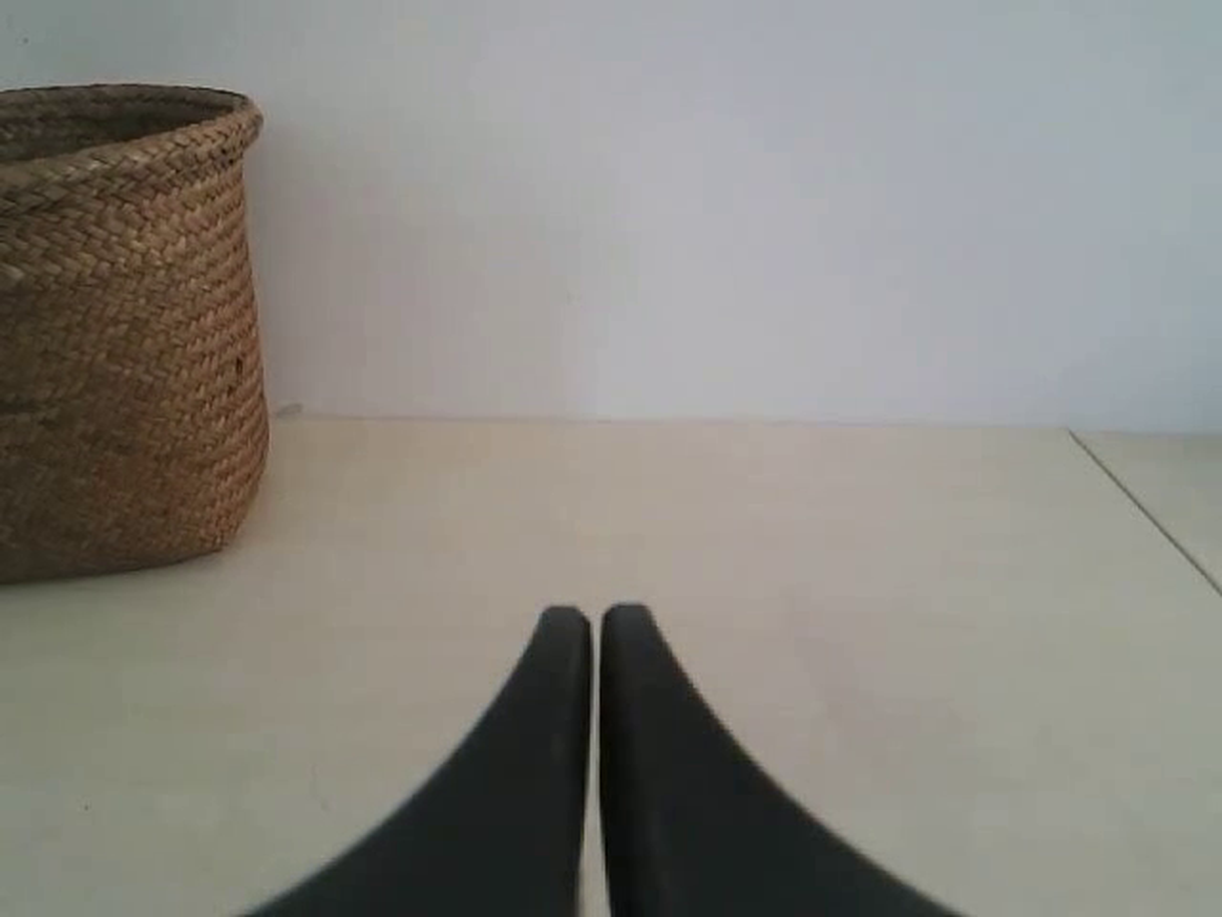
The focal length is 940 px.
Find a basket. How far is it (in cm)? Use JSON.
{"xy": [134, 409], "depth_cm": 48.6}
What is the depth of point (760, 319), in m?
0.672
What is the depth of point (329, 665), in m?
0.473
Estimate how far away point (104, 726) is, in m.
0.436
